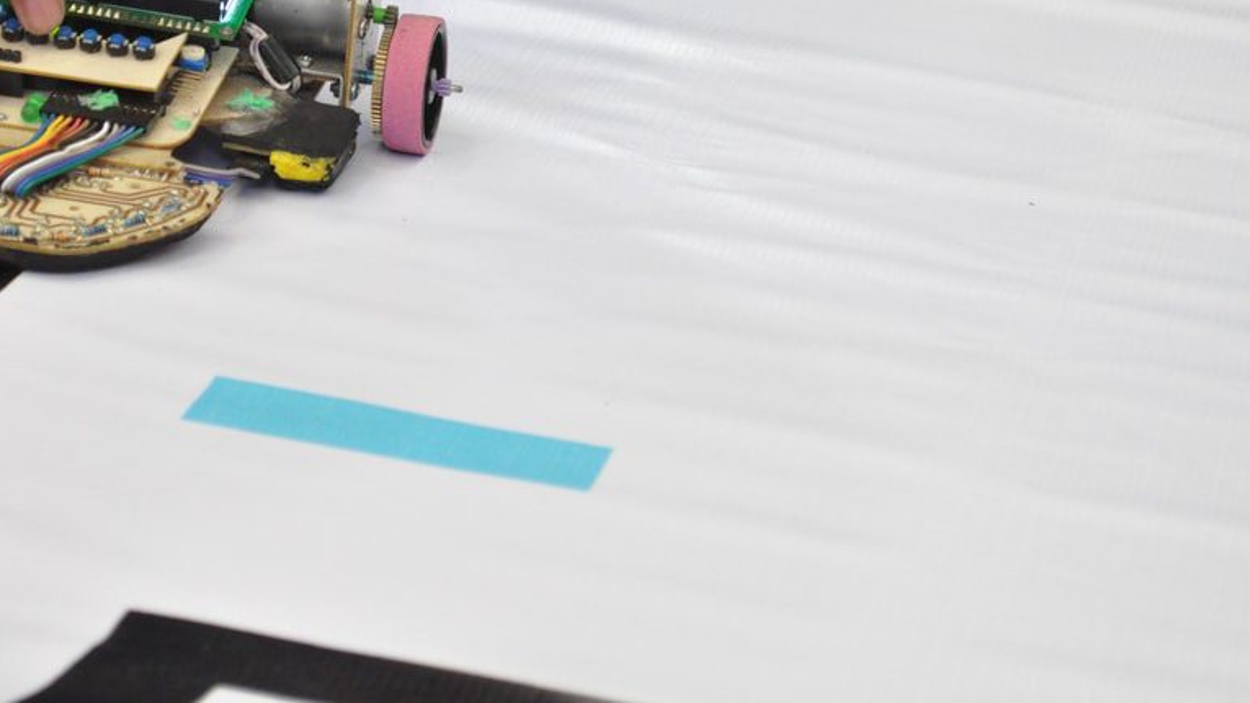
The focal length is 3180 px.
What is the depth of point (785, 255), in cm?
101.9
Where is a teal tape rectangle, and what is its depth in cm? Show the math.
Location: (396, 435)
Edges: (195, 399), (598, 470)
Apparent size = √((598 - 195)² + (470 - 399)²) = 409 px
True size ≈ 12.0 cm
Depth = focal length · true size / apparent size = 3180 · 12.0 / 409 = 93.3 cm
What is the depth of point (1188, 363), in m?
0.975
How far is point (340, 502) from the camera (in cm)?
90.2
